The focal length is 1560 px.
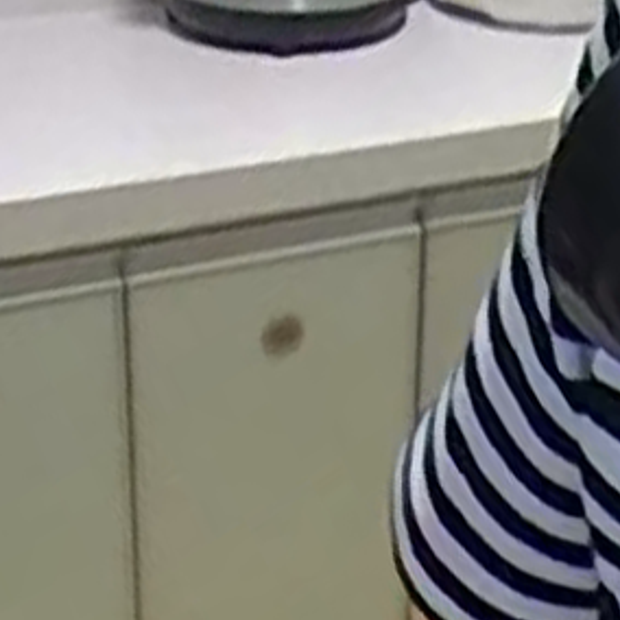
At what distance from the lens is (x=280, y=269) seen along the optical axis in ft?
4.577

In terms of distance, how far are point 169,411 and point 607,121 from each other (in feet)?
4.021

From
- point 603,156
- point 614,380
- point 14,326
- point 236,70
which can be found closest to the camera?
point 603,156

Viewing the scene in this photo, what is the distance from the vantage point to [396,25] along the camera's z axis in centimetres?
170.1

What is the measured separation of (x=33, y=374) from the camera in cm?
134.9

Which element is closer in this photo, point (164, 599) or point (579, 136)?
point (579, 136)

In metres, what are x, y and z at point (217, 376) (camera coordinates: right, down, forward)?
(-0.083, 0.059, 1.420)

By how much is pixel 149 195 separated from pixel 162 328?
13.7cm

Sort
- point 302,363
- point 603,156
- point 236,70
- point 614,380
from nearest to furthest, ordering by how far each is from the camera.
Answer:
point 603,156, point 614,380, point 302,363, point 236,70

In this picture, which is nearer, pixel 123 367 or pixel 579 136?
pixel 579 136

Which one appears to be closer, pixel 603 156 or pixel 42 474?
pixel 603 156

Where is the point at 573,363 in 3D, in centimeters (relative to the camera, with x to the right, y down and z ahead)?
(5.1, 1.1, 30.5)

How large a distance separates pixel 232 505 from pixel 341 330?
0.195m

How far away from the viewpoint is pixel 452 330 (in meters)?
1.517

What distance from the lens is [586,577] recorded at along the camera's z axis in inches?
13.16

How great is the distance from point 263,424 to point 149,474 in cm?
11.2

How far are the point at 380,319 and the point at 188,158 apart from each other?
0.298 m

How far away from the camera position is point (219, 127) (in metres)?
1.621

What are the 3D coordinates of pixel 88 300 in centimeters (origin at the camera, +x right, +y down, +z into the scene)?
(-18.6, -0.9, 133.6)

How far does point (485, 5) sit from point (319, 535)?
0.605 m

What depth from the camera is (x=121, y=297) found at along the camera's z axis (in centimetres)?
135.2

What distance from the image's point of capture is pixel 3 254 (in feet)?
4.202

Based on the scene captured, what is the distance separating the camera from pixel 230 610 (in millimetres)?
1530
